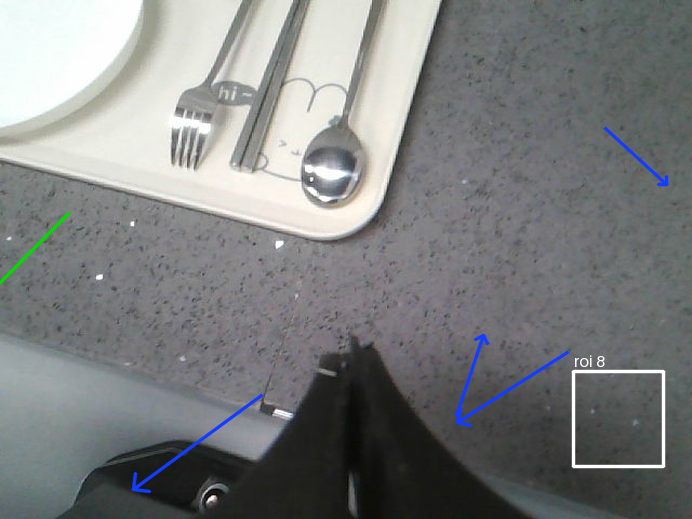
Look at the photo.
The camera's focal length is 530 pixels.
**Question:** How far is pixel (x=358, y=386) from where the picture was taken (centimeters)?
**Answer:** ~9.6 cm

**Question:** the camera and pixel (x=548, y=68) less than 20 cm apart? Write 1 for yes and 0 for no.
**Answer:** 0

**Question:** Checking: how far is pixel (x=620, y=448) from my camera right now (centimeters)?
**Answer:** ~25.5 cm

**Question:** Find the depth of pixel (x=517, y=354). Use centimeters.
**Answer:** ~27.3 cm

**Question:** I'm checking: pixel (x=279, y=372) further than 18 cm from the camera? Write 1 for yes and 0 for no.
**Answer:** 1

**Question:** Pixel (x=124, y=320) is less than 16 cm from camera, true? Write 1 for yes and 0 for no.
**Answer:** 0

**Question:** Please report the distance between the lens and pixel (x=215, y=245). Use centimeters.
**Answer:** ~30.6 cm

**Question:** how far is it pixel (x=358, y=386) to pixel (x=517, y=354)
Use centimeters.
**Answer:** ~20.0 cm

